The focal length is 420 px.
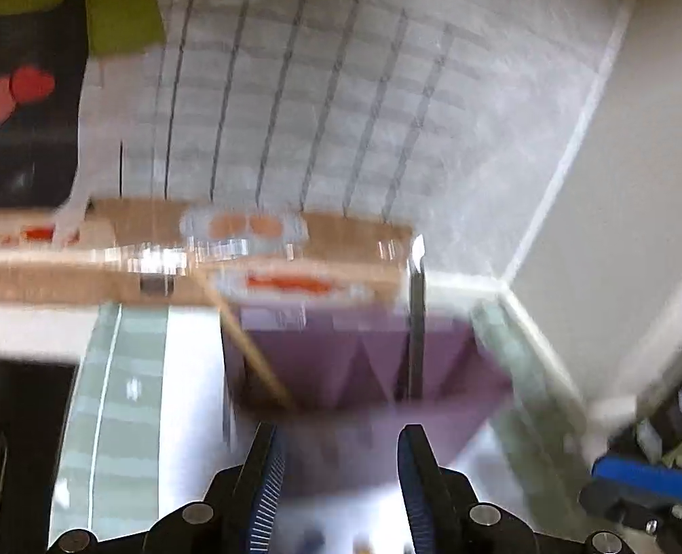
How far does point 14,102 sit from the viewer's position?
24.1 centimetres

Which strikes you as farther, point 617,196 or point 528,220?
point 528,220

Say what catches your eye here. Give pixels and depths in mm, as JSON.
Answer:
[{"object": "wooden chopstick", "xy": [256, 356], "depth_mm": 254}, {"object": "metal spoon handle", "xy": [415, 328], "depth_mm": 297}, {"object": "purple divided organizer box", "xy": [357, 369], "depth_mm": 292}, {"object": "green checked mat", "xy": [120, 410], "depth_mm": 281}]

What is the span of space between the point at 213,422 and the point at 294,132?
24.3 centimetres

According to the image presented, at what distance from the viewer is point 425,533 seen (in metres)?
0.07

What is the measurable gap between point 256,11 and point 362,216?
21.0cm

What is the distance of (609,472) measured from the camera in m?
0.15

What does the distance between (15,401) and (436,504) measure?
337 mm

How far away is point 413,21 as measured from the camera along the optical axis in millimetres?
289

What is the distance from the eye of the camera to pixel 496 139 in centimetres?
37.1

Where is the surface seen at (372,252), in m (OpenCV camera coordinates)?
(0.031, -0.025, 0.418)

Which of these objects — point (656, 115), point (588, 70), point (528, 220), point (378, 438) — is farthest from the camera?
point (528, 220)

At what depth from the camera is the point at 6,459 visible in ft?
0.69

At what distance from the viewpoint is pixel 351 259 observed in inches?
16.42

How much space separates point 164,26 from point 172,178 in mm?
129

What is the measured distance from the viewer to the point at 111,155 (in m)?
0.30

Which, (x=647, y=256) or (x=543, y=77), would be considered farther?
(x=543, y=77)

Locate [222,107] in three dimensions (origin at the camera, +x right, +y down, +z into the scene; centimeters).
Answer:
(-9.2, -13.5, 30.2)
